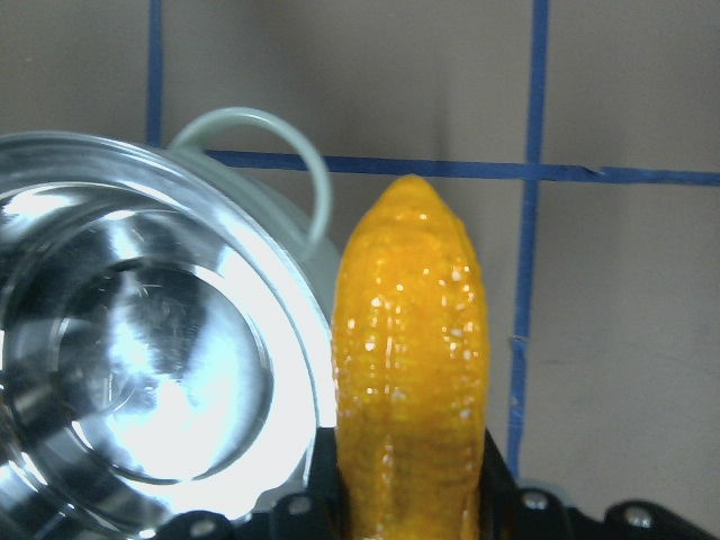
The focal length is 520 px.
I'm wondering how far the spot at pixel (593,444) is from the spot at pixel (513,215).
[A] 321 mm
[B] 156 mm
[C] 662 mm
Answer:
[B] 156 mm
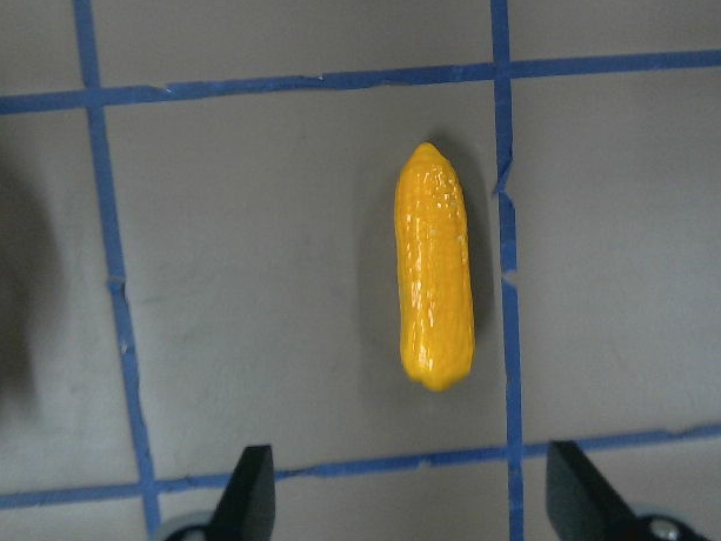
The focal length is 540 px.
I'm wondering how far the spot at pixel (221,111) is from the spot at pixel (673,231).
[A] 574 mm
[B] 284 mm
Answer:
[B] 284 mm
